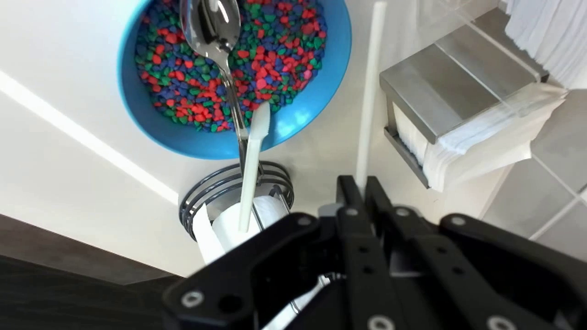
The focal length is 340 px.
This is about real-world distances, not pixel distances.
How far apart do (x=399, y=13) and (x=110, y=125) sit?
1.032 feet

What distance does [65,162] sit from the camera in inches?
12.75

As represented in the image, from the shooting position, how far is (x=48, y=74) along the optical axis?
257mm

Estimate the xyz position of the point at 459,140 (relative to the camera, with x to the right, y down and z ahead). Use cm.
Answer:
(17.4, -2.8, 35.9)

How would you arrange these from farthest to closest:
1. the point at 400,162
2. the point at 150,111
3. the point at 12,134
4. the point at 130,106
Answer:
the point at 400,162 > the point at 12,134 > the point at 150,111 > the point at 130,106

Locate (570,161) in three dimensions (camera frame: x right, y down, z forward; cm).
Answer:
(37.9, -0.6, 46.6)

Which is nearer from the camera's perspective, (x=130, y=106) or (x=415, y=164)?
(x=130, y=106)

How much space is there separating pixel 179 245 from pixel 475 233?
49.1 centimetres

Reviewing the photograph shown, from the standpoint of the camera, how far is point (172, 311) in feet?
0.257

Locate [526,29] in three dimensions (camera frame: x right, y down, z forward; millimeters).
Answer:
(177, -106, 259)

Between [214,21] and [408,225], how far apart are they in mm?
187

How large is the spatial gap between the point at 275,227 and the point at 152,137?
17.5 centimetres

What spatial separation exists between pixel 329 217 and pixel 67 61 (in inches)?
9.64

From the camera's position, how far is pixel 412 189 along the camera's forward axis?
0.767 m

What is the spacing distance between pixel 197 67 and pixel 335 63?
0.113m

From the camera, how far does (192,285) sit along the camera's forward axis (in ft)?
0.291

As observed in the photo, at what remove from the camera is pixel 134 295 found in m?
1.722

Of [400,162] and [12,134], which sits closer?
[12,134]

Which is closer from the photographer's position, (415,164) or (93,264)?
(415,164)

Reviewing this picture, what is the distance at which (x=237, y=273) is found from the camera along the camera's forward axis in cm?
9.3

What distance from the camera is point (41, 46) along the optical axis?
0.792 feet

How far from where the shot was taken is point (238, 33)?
0.245 metres

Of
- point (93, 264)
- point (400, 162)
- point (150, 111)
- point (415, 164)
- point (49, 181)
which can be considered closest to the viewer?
point (150, 111)
